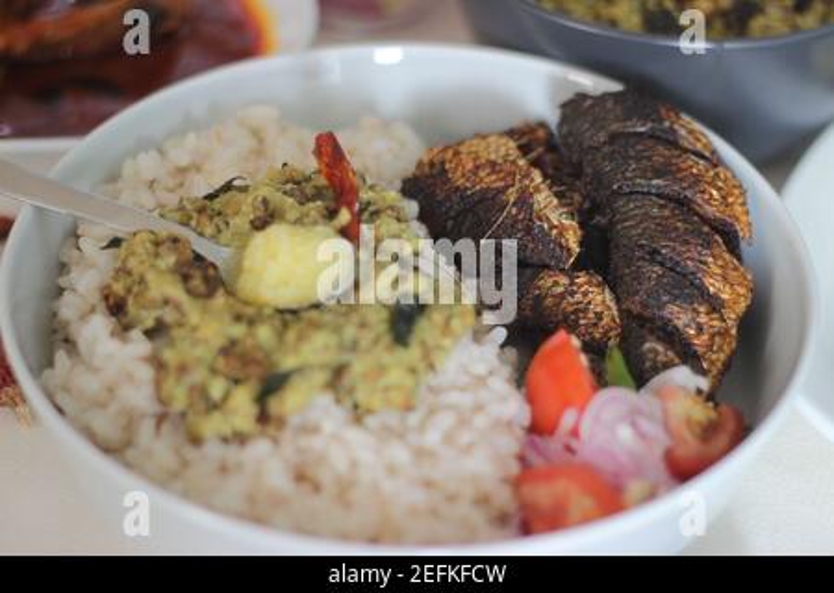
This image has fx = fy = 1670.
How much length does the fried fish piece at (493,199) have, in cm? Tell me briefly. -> Maybe 4.9 centimetres.
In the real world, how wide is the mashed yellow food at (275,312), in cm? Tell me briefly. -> Maybe 8.6 centimetres.
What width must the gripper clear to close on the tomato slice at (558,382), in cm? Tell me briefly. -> About 1.7 centimetres.
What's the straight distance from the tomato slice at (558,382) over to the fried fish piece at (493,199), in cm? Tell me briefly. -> Somewhere around 7.1 centimetres.
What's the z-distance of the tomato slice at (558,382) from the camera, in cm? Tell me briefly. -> Approximately 40.3 centimetres.
